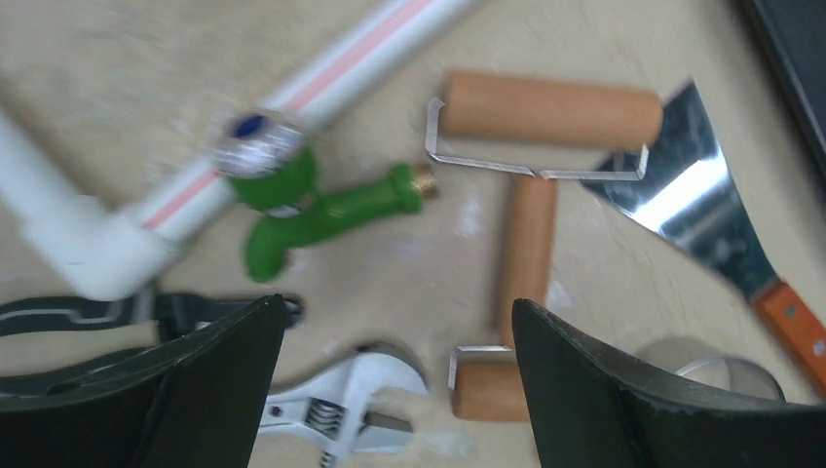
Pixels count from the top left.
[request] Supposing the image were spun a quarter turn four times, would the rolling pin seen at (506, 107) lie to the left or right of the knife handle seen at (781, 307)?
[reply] Left
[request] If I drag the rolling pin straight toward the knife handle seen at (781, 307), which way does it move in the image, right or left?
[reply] Right
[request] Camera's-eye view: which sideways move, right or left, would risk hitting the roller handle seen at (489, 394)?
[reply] Right
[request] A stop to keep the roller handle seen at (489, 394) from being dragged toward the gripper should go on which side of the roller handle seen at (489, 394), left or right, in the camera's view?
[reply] Left
